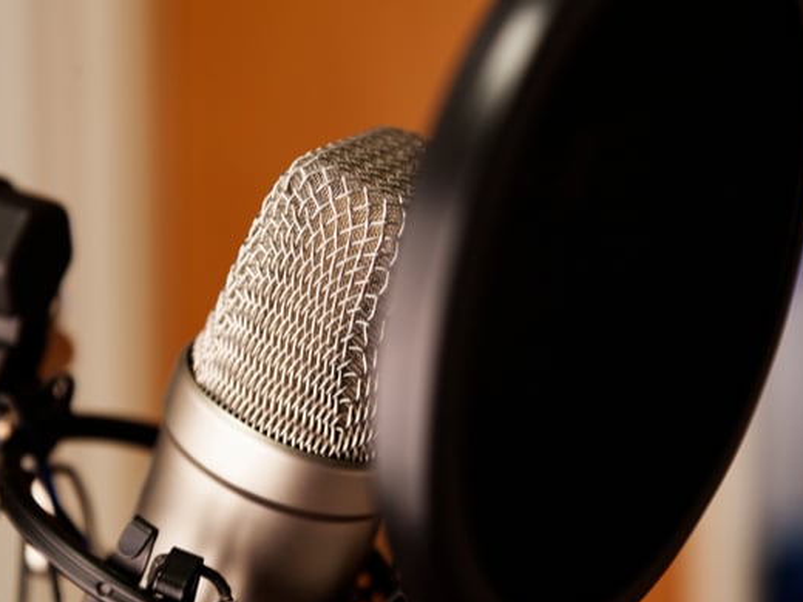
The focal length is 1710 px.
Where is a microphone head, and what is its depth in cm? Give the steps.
Position in the image: (314, 298)
Opposite edges: (271, 437), (366, 131)
Span in the image = sqrt((366 - 271)^2 + (437 - 131)^2) = 320 px
Actual span ≈ 7.3 cm
Distance = focal length * actual span / span in the image = 1710 * 7.3 / 320 = 39.0 cm
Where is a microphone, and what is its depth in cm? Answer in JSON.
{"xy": [289, 395], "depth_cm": 38.9}
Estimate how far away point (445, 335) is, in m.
0.297
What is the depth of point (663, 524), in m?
0.374
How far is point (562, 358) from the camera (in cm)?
34.0
